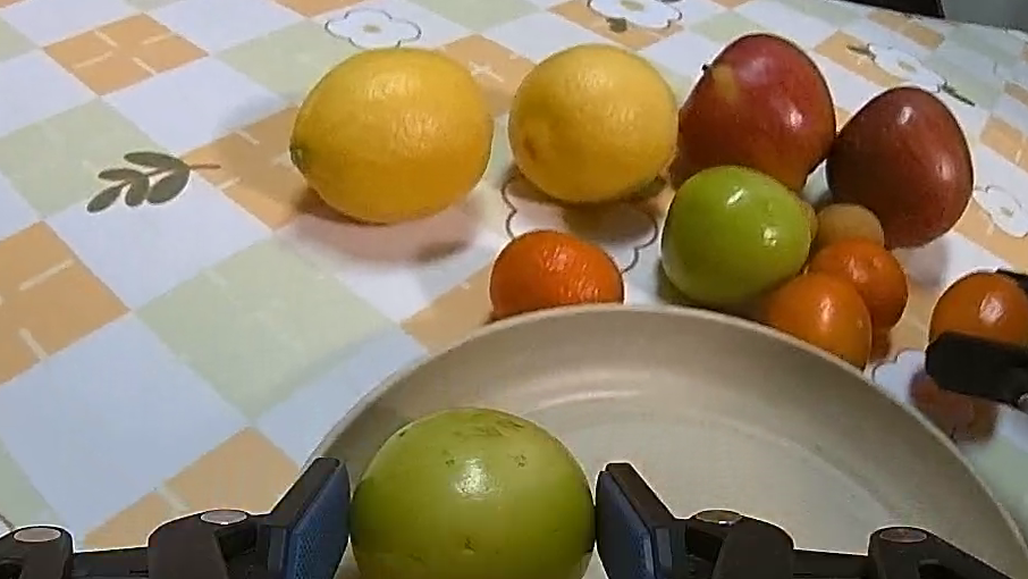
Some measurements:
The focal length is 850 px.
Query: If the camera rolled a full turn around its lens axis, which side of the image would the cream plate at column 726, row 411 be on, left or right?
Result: Right.
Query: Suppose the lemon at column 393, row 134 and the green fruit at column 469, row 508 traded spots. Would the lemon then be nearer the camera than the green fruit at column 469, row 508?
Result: Yes.
